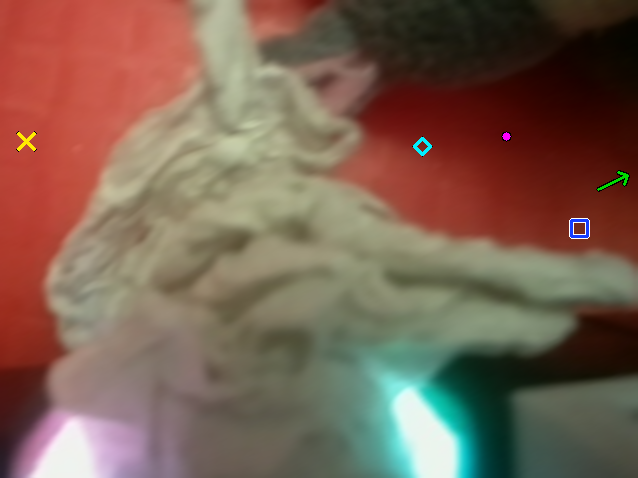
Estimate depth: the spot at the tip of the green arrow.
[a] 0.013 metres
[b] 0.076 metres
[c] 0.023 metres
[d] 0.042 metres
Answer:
[b]
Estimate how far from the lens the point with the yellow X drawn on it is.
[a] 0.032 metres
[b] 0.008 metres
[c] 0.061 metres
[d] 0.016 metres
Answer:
[c]
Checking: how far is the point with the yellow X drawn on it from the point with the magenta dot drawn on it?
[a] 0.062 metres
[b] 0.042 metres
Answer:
[a]
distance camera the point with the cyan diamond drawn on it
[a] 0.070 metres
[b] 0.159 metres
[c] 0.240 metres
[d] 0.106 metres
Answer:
[a]
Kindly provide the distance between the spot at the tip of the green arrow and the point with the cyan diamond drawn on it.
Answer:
0.029 metres
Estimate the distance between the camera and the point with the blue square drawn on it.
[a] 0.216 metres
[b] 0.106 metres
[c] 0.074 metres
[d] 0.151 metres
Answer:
[c]
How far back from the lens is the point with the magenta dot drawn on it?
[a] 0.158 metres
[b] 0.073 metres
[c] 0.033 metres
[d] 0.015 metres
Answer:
[b]
